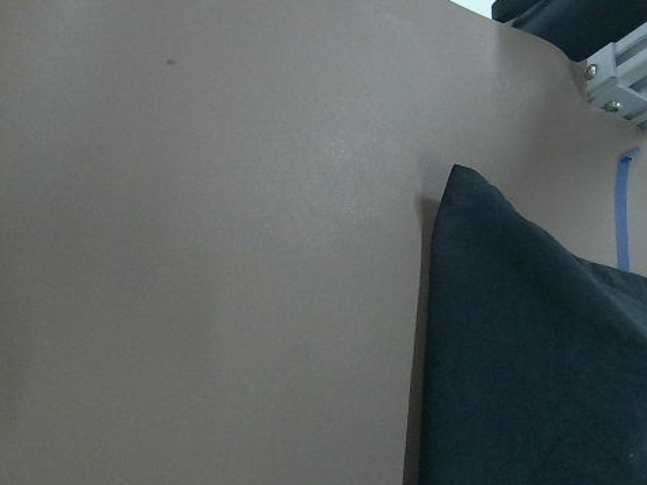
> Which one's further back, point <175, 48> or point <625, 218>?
point <625, 218>
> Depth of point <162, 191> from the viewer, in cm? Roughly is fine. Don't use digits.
twenty-six centimetres
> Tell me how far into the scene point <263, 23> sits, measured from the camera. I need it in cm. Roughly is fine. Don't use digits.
thirty-one centimetres
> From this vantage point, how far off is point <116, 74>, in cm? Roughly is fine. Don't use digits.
twenty-seven centimetres
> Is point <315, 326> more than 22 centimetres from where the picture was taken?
yep
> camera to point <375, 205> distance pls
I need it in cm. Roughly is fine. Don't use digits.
thirty-one centimetres
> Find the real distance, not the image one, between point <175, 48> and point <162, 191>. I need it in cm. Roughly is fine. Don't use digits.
seven centimetres
